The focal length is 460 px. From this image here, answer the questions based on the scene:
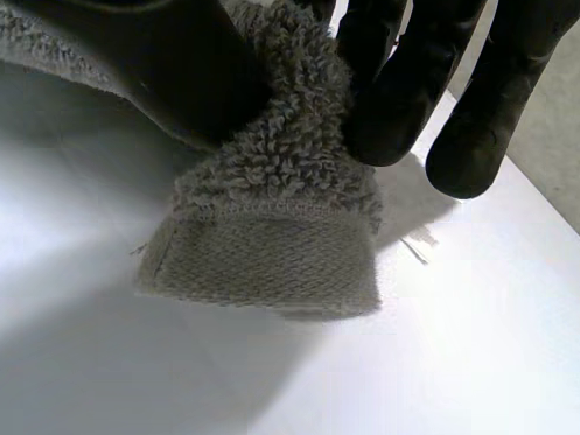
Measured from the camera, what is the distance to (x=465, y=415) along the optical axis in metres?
0.248

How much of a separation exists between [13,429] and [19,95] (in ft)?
0.452

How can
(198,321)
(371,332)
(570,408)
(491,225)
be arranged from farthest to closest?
(491,225)
(570,408)
(371,332)
(198,321)

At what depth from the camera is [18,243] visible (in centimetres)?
16.8

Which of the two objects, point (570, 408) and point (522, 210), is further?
point (522, 210)

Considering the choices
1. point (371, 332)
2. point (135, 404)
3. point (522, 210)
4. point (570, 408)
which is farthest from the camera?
point (522, 210)

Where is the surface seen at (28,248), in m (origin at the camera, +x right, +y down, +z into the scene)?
(-0.092, 0.011, 0.168)

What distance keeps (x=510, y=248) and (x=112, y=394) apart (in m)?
0.370

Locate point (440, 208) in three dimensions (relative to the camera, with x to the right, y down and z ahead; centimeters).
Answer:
(12.7, -0.8, 38.0)

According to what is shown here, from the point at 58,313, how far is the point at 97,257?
0.026m

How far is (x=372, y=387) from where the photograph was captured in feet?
0.730

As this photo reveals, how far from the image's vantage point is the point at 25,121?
0.198 m

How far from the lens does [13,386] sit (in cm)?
14.3

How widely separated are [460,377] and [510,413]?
0.136ft

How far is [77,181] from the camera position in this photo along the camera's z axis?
7.70 inches

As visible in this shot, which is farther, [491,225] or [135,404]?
[491,225]

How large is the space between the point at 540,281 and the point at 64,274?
394 millimetres

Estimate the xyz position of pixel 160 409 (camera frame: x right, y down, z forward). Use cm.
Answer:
(-4.4, 6.6, 16.2)

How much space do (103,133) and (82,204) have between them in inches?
1.74

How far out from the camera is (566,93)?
1.778 ft

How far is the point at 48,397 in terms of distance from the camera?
146 mm

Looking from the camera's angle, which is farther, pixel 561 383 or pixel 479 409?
pixel 561 383

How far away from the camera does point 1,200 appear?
0.569 feet
